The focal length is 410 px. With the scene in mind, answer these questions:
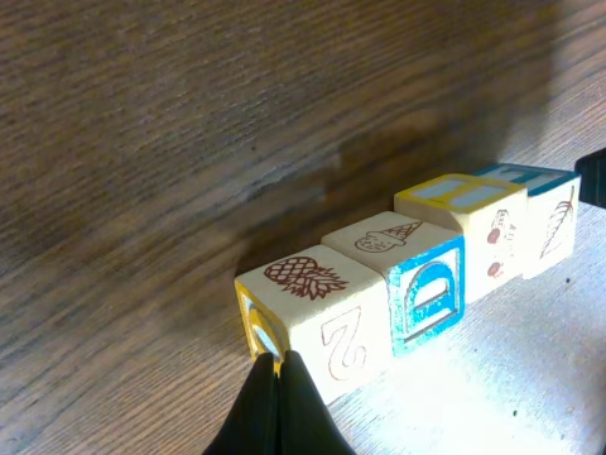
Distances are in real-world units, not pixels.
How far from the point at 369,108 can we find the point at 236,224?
0.180 feet

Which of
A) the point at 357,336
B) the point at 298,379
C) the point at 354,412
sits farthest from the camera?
the point at 354,412

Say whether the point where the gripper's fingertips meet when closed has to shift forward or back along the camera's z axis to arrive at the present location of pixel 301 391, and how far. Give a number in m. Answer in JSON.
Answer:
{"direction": "back", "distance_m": 0.021}

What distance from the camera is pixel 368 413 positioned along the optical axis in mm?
165

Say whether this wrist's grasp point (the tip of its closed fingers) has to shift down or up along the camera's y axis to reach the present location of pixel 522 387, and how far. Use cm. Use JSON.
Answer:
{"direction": "down", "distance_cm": 5.4}

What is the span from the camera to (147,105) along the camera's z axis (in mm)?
94

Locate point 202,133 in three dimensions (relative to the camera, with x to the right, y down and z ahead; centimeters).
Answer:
(-2.5, -2.4, 10.3)

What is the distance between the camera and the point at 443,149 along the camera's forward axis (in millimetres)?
150

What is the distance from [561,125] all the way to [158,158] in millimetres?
175

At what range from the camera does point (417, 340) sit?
0.12 meters

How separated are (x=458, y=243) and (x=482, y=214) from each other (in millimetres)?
12

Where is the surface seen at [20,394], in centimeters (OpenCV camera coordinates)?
(-6.8, 4.0, 9.4)

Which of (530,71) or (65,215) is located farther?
(530,71)

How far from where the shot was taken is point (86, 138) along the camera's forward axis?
89 millimetres

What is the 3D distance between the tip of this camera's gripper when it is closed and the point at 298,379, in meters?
0.02

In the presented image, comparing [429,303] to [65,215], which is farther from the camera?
[429,303]

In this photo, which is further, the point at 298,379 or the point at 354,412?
the point at 354,412

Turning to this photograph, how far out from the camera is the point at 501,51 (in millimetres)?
153

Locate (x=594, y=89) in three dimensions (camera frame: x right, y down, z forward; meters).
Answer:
(0.133, -0.063, 0.192)

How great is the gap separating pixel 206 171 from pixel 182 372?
0.190ft

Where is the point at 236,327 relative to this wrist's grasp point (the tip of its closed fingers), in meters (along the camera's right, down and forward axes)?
(-0.014, -0.004, 0.027)

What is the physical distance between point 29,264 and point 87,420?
45 millimetres

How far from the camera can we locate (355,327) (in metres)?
0.10

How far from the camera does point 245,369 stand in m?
0.13

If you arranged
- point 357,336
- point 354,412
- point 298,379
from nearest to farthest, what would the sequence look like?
point 298,379
point 357,336
point 354,412

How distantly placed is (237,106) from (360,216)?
0.06m

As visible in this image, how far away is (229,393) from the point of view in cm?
12.6
